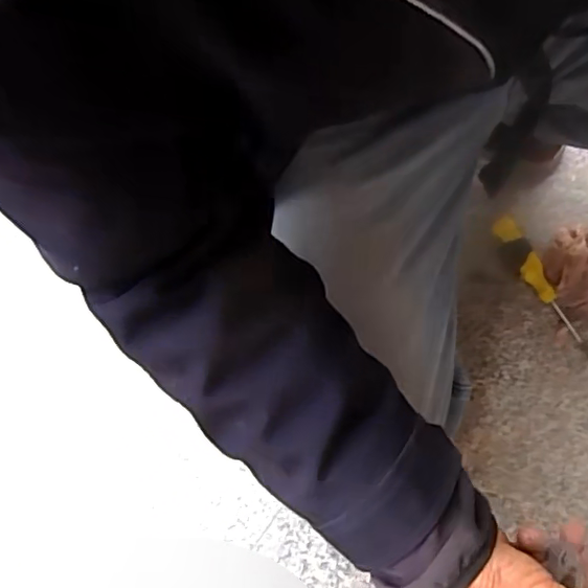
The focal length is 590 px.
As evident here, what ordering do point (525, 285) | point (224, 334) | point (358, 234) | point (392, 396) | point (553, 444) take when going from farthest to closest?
point (525, 285)
point (553, 444)
point (358, 234)
point (392, 396)
point (224, 334)

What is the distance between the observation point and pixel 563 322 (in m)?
0.60

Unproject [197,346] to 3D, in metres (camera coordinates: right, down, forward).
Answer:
(-0.046, 0.028, 0.299)

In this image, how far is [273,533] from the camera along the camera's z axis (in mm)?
576

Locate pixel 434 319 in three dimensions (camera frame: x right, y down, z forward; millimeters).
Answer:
(117, 22, 472)

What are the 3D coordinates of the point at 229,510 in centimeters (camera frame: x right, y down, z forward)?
(-6.5, 22.3, 59.2)

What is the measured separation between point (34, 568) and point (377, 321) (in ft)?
1.50

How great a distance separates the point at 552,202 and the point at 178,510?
1.761ft

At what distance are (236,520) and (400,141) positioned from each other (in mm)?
398

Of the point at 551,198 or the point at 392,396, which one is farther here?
the point at 551,198

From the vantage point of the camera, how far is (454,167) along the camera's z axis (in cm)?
44.2

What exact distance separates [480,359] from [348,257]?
0.832 ft

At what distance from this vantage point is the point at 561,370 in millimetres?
586

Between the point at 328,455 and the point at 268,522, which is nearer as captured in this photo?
the point at 328,455

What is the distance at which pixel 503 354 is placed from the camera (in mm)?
605

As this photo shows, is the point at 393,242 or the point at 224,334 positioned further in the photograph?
the point at 393,242

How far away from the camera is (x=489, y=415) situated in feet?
1.92

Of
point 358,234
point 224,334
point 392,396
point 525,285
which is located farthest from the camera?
point 525,285

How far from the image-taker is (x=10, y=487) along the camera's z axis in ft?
2.16

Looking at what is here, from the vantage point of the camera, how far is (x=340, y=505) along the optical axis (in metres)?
0.30

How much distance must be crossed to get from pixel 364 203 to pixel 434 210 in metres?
0.06

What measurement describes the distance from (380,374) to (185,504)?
345 mm

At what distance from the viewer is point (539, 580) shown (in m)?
0.29
